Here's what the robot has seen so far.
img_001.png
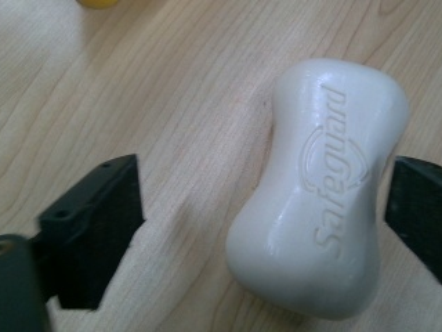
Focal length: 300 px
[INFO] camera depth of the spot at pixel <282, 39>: 0.144 m
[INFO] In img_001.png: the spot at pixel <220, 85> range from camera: 0.140 m
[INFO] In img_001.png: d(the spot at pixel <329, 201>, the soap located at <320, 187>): 0.009 m
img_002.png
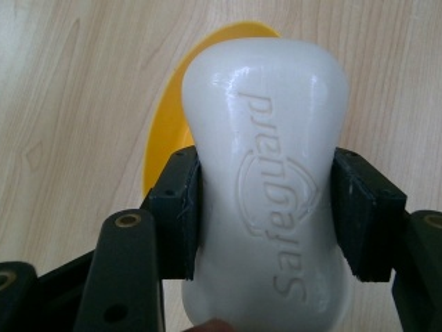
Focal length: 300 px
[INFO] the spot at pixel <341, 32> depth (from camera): 0.198 m
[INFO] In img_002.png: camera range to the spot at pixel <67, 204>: 0.203 m
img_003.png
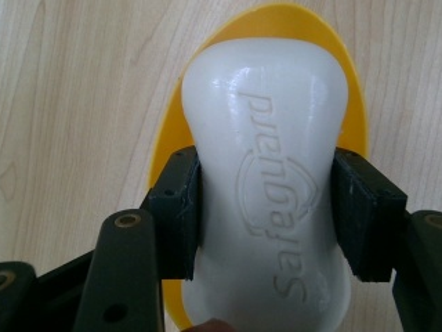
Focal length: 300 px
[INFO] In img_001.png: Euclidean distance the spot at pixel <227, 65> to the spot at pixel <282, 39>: 0.030 m
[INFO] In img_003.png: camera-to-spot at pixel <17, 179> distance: 0.168 m
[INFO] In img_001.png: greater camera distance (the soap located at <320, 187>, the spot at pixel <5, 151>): the spot at pixel <5, 151>
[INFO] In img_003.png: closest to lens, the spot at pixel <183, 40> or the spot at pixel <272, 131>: the spot at pixel <272, 131>
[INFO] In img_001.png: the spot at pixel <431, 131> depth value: 0.125 m
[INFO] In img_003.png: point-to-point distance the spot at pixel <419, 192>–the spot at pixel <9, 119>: 0.223 m
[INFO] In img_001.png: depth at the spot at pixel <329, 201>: 0.089 m
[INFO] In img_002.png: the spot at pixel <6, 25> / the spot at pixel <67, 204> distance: 0.136 m
